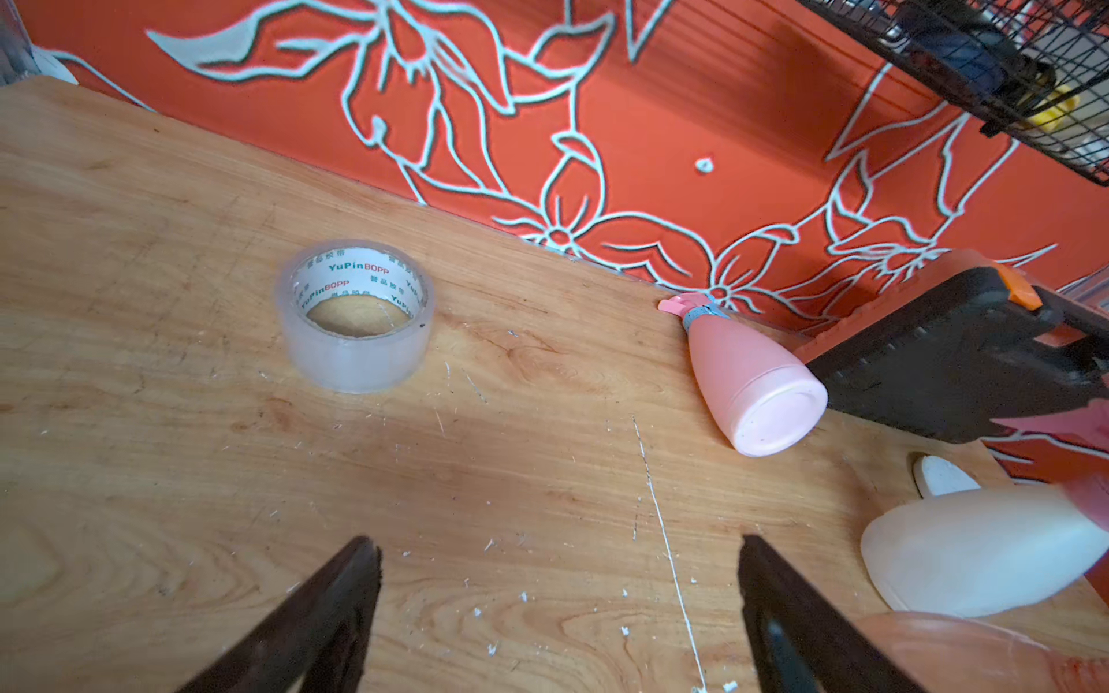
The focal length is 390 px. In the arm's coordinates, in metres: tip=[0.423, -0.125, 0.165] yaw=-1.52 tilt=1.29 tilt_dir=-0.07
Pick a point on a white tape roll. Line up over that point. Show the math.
White tape roll: pixel (341, 268)
Going straight down, the gripper lands at: (451, 658)
Error right in the picture ≈ -0.123 m
Error up in the picture ≈ 0.199 m
Picture right, in the arm's axes = (cos(yaw), sin(yaw)) = (cos(-1.52), sin(-1.52)) = (0.051, -0.999)
Picture up, in the arm's axes = (-sin(yaw), cos(yaw)) = (0.999, 0.051)
Move = error right * picture right + error up * picture up = -0.123 * (0.051, -0.999) + 0.199 * (0.999, 0.051) = (0.193, 0.133) m
Goal = tip + move = (0.423, -0.125) + (0.193, 0.133) = (0.616, 0.008) m
Distance to move = sqrt(0.193^2 + 0.133^2) = 0.234 m
Lined up before the move (within 0.02 m)? 0.234 >= 0.02, so no
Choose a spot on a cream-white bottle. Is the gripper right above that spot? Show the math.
Cream-white bottle: pixel (968, 554)
Going straight down, the gripper lands at: (451, 658)
Error right in the picture ≈ 0.333 m
Error up in the picture ≈ 0.058 m
Picture right, in the arm's axes = (cos(yaw), sin(yaw)) = (cos(-1.52), sin(-1.52)) = (0.051, -0.999)
Picture up, in the arm's axes = (-sin(yaw), cos(yaw)) = (0.999, 0.051)
Move = error right * picture right + error up * picture up = 0.333 * (0.051, -0.999) + 0.058 * (0.999, 0.051) = (0.075, -0.330) m
Goal = tip + move = (0.423, -0.125) + (0.075, -0.330) = (0.498, -0.455) m
Distance to move = sqrt(0.075^2 + (-0.330)^2) = 0.338 m
Lined up (within 0.02 m)? 0.338 >= 0.02, so no
